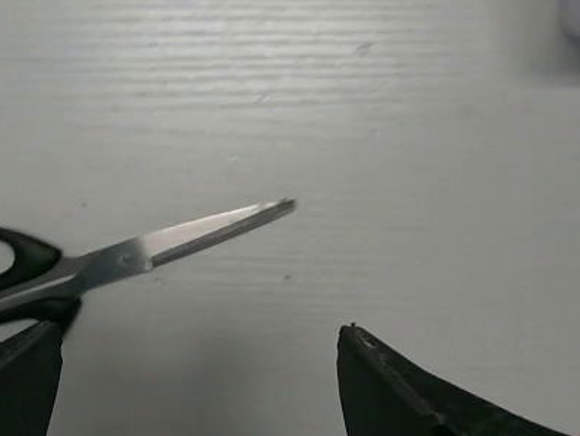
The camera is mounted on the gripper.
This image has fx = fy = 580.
| fingertips to the black-handled scissors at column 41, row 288 | 106 mm |
